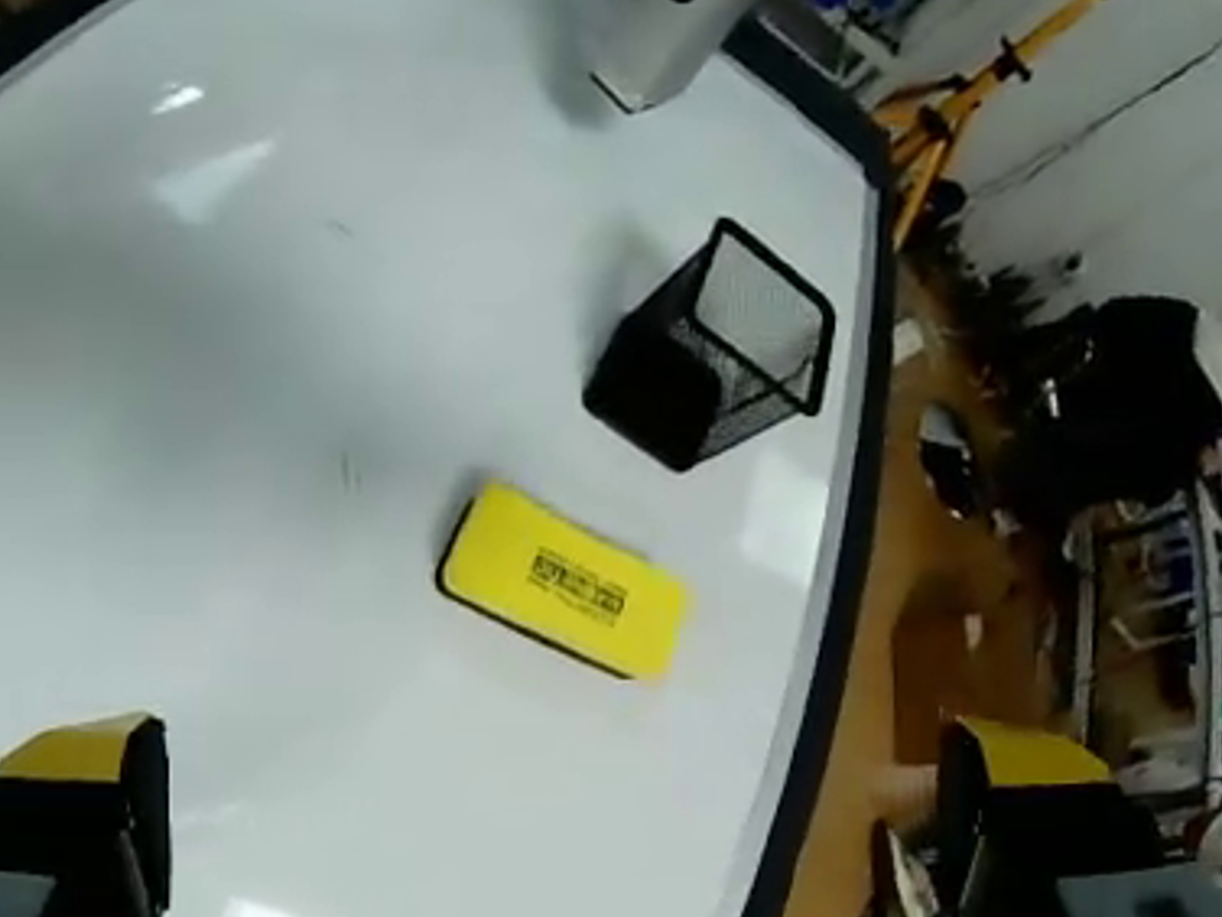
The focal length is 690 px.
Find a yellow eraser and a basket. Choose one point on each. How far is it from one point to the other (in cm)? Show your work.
Yellow eraser: pixel (524, 567), depth ≈ 28.1 cm
Basket: pixel (719, 356), depth ≈ 29.0 cm
Offset across the image ≈ 12.2 cm
Depth offset = 29.0 − 28.1 = 0.9 cm
Straight-line distance = √(offset across the image² + depth offset²) = √(12.2² + 0.9²) = 12.2 cm
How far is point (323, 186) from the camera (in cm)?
33.2
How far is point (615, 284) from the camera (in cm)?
39.5
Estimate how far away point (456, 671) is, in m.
0.277
